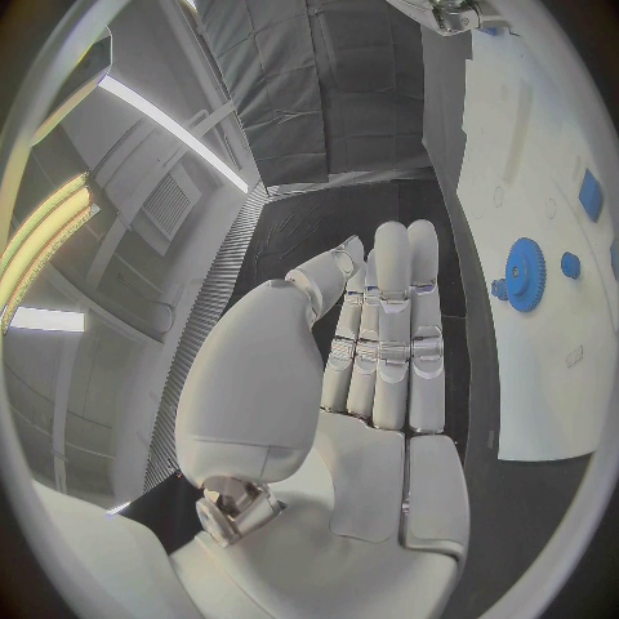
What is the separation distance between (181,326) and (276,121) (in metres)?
1.256

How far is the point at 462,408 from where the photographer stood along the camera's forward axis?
428mm

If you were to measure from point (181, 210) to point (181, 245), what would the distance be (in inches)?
10.63

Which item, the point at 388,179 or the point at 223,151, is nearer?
the point at 388,179

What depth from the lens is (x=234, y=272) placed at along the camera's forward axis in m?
1.045

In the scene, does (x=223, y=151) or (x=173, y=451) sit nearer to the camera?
(x=173, y=451)

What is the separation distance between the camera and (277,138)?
2.925ft

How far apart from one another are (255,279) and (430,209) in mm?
985

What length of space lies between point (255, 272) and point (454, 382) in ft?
3.341

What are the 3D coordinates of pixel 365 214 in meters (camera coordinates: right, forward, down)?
(0.280, 0.861, -0.414)

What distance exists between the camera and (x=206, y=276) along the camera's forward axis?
3.783 ft

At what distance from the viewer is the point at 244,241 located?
44.59 inches

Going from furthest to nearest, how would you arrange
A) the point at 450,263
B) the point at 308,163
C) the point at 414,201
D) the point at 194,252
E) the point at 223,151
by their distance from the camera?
the point at 223,151 > the point at 194,252 > the point at 308,163 > the point at 414,201 > the point at 450,263

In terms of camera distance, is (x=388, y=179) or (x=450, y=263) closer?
(x=450, y=263)

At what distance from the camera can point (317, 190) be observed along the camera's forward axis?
107.7 cm

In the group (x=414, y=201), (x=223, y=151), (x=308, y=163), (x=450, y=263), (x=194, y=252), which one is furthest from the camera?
(x=223, y=151)

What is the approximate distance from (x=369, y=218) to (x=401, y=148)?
439 millimetres

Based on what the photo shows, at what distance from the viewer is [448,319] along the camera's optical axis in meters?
0.558

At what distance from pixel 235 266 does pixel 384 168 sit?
108.4cm

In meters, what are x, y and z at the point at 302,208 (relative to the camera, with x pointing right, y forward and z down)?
(-0.068, 1.051, -0.529)

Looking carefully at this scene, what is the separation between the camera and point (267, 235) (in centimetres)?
105.6

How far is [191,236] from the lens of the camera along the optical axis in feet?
4.551

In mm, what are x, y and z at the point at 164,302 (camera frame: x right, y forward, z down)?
(-1260, 1174, -61)
